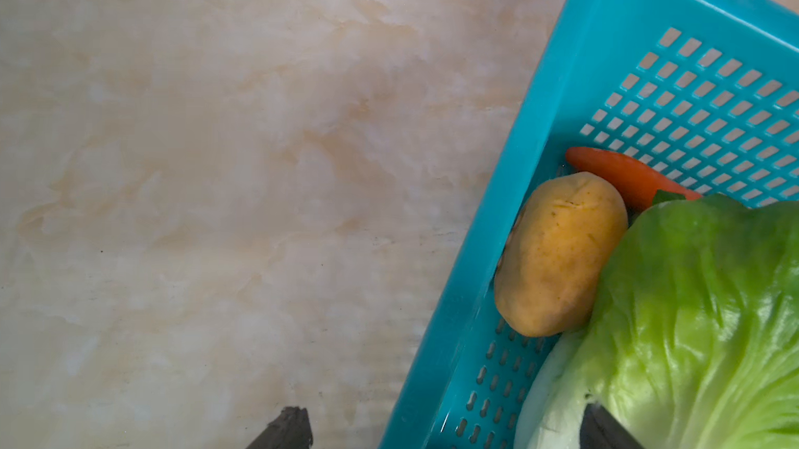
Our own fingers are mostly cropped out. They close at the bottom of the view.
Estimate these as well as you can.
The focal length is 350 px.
Q: how far forward along the approach axis is the basket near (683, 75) relative to the finger tips
Report lengths in inches.
A: approx. 5.5 inches
Q: hand lined up w/ the potato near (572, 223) to within 1 inch? Answer yes or no.
A: no
Q: How much more forward travel do the fingers need to be level with the potato? Report lengths in inches.
A: approx. 3.6 inches
Q: What lateral and vertical jog brings the TCP onto the line toward the basket? Report lengths in inches.
A: 5.3 inches to the right; 2.8 inches up
